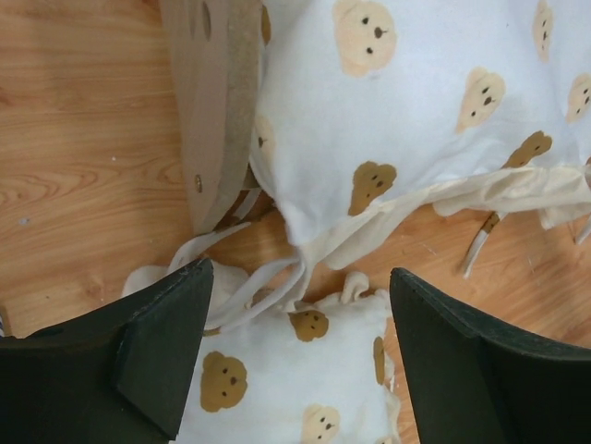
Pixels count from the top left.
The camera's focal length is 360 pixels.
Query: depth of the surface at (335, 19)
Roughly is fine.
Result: Somewhere near 17 cm.
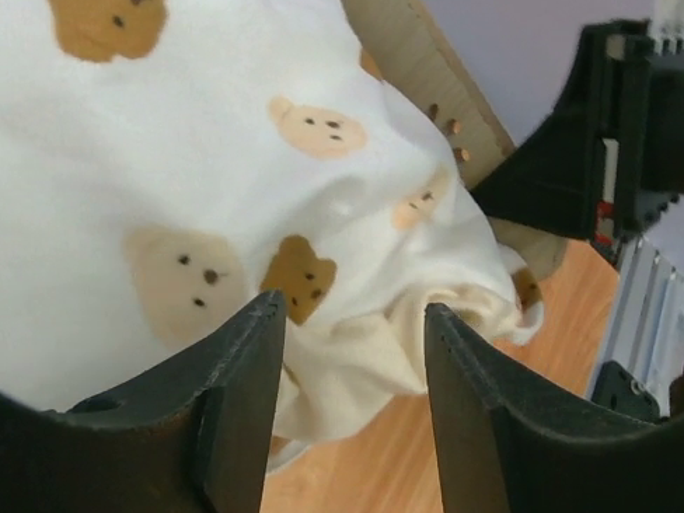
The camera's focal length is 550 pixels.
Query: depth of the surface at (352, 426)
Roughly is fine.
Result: Somewhere near 22 cm.
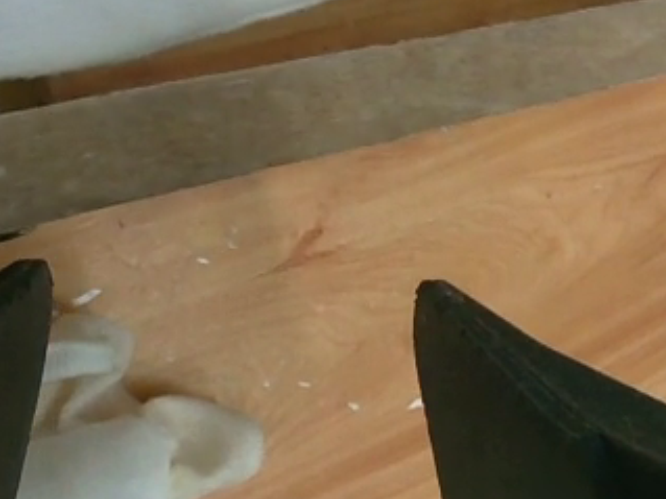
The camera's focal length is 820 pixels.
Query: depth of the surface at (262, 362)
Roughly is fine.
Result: Somewhere near 26 cm.
